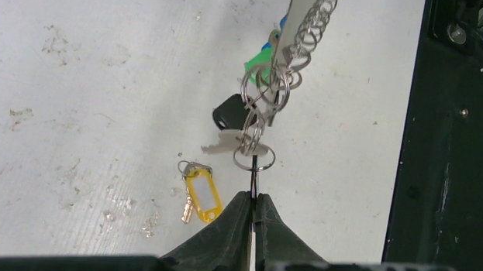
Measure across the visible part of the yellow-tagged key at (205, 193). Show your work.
Real size ≈ 2.1 cm
Edge pixels: (192, 198), (216, 190)
Size in pixels = √((216 − 192)² + (198 − 190)²) = 25 px
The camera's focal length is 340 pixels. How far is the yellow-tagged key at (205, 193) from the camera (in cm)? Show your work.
Depth = focal length × real size / size in pixels = 340 × 2.1 / 25 = 28.6 cm
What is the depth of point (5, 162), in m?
0.255
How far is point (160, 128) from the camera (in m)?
0.296
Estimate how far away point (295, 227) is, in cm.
31.7
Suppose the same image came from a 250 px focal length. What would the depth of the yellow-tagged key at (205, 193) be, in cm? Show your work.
Depth = focal length × real size / size in pixels = 250 × 2.1 / 25 = 21.0 cm
